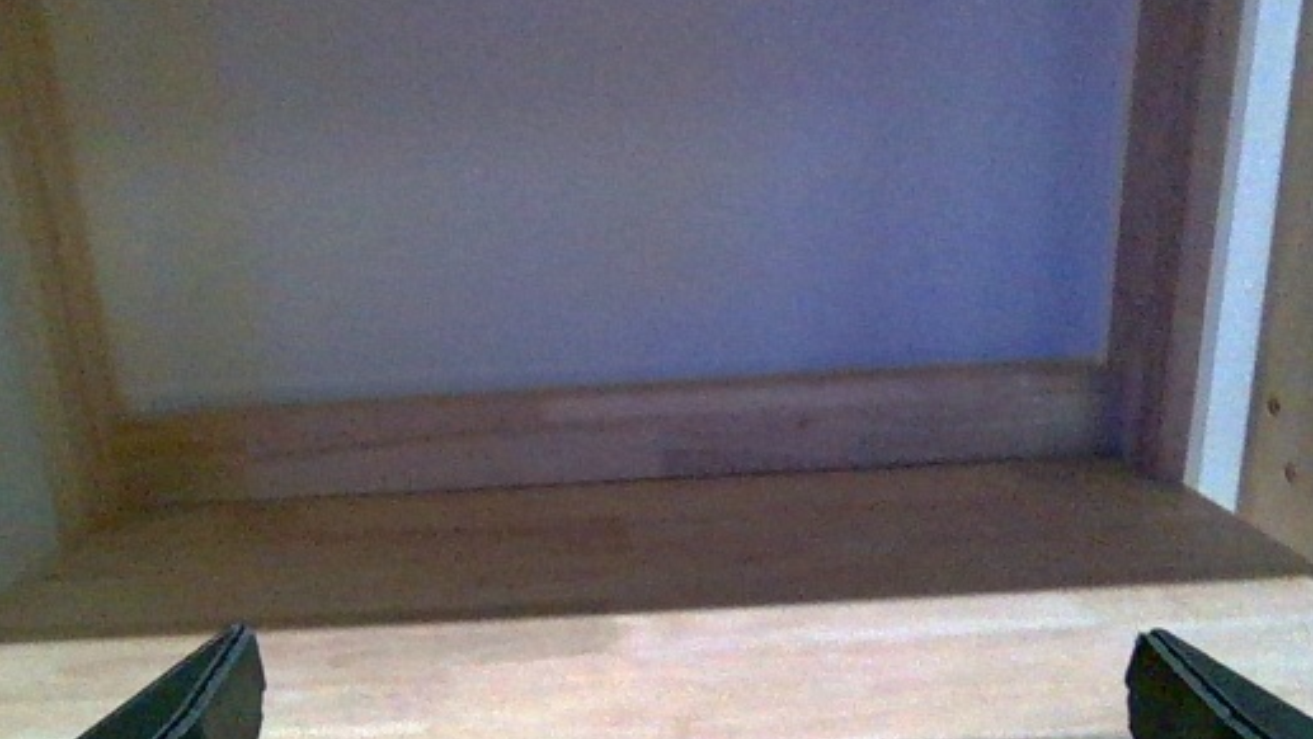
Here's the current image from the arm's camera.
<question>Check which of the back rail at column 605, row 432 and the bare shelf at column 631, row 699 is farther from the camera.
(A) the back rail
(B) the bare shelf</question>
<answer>(A) the back rail</answer>
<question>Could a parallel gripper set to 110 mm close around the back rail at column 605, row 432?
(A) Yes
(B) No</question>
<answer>(A) Yes</answer>
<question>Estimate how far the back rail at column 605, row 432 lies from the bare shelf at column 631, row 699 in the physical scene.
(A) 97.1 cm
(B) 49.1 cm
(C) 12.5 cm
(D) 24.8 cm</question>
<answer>(D) 24.8 cm</answer>
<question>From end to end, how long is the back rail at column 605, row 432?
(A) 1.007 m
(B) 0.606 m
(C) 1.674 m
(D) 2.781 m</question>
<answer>(B) 0.606 m</answer>
